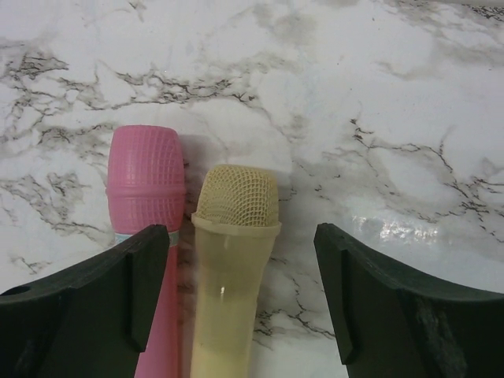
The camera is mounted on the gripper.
Input: To centre the pink microphone seen at x=146, y=189 by extending the frame, which side should I extend, left or right?
Output: Left
Input: To approach the yellow microphone seen at x=235, y=218 from the side away from the pink microphone seen at x=146, y=189, do I come in from the left or right, in the camera view?
Output: Right
